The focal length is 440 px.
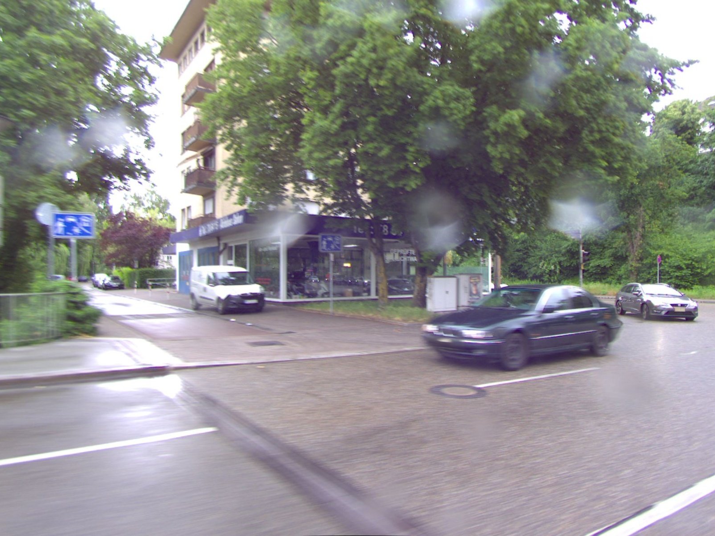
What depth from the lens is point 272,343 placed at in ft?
30.8

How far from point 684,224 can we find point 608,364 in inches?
1675

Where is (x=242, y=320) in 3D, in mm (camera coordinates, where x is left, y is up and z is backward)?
(3628, -1576, -13898)

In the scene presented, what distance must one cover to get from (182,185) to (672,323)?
87.4 ft

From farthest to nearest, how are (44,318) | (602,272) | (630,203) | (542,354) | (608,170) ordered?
(602,272), (630,203), (608,170), (44,318), (542,354)

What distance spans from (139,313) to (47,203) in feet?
15.4

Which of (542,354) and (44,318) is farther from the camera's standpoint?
(44,318)

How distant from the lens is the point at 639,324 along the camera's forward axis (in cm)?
1502

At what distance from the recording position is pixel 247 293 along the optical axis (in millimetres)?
16953

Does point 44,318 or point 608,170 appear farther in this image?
point 608,170

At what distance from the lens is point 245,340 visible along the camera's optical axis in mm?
9587

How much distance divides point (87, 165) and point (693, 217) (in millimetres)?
53441

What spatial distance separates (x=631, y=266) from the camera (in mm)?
39559

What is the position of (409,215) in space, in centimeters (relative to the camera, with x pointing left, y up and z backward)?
(-174, 171, -1481)

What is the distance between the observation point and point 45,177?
14.0 m

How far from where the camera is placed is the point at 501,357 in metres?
8.36

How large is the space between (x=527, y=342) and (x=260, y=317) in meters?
9.13

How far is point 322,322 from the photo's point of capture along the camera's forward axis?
13.1 metres

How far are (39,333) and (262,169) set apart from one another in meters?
7.64

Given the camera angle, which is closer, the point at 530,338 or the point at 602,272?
the point at 530,338

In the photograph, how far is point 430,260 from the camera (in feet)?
52.8

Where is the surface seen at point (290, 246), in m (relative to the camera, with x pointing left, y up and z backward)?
(5.20, 1.63, -34.31)

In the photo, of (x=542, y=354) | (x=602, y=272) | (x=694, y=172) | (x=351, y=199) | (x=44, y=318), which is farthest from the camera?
(x=694, y=172)
